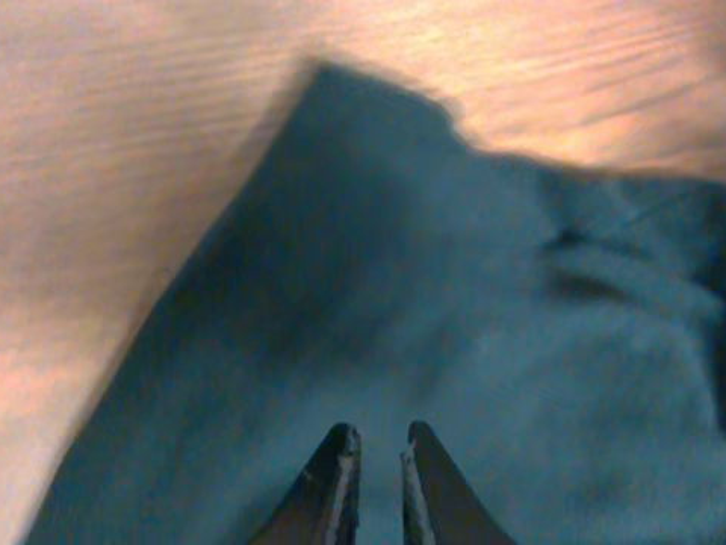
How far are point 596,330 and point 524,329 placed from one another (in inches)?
1.52

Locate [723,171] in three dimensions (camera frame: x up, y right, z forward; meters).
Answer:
(0.057, 0.204, 0.271)

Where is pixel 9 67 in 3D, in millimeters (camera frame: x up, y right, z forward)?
(80, -138, 193)

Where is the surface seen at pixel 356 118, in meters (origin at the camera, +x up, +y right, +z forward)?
(0.070, -0.003, 0.223)

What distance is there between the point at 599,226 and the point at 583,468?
0.114 m

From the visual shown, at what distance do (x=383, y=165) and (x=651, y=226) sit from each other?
0.465 ft

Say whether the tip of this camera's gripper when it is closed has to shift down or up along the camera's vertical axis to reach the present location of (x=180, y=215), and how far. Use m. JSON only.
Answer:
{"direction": "up", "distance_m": 0.057}

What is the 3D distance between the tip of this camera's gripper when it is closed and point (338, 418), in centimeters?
10.4

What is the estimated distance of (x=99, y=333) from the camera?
0.185 meters

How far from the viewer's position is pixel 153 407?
0.182 meters

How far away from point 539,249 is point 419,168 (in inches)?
2.70

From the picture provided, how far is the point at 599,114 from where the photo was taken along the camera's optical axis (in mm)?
257

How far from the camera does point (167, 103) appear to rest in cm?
20.5

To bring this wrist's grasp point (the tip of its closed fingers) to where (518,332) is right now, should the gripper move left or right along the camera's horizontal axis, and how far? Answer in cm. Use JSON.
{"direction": "right", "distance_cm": 6.9}

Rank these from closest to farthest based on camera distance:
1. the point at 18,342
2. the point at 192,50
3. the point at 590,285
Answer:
the point at 18,342 → the point at 192,50 → the point at 590,285

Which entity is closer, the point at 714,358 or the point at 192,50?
the point at 192,50

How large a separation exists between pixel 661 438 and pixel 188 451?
8.31 inches

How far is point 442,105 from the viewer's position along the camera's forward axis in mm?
235

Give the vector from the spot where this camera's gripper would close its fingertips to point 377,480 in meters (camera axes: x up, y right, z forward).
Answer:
(-0.048, 0.005, 0.098)

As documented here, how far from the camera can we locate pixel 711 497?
22.7 centimetres

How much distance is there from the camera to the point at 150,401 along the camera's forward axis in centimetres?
18.3

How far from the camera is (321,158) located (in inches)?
8.47

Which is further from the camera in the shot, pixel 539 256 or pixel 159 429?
pixel 539 256

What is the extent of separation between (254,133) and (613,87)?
19.4 centimetres

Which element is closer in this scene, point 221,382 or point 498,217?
point 221,382

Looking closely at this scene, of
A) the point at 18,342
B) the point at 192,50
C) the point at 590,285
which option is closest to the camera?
the point at 18,342

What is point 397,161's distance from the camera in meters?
0.220
